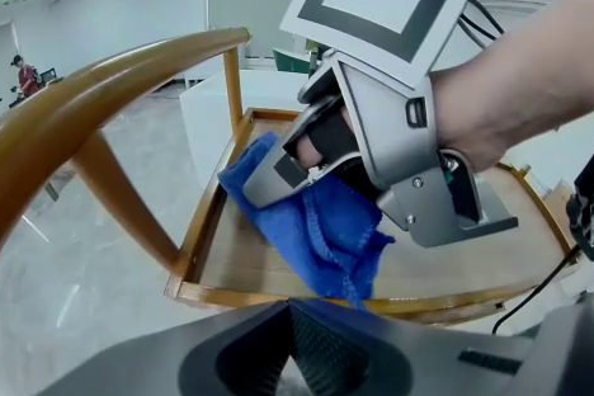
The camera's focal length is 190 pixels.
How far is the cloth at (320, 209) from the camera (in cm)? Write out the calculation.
Actual span ≈ 7.2 cm
Edge pixels: (278, 251), (346, 184)
Apparent span = √((346 − 278)² + (251 − 184)²) = 95 px
Distance = focal length × actual span / apparent span = 190 × 7.2 / 95 = 14.4 cm
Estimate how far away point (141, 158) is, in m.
1.340
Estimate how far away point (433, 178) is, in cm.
9.5
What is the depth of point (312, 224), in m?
0.138
